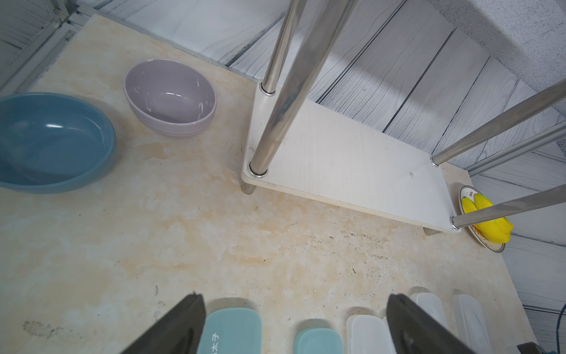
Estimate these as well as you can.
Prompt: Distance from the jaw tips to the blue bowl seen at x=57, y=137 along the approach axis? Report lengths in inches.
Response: 7.2 in

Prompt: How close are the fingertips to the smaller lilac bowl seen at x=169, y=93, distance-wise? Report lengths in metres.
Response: 0.345 m

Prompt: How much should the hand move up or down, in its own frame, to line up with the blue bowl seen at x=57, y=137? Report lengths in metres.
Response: up by 0.030 m

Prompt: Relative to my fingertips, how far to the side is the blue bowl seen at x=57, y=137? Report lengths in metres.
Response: left by 0.287 m

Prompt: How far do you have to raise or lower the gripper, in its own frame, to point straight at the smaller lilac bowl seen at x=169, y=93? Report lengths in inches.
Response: up by 2.8 in

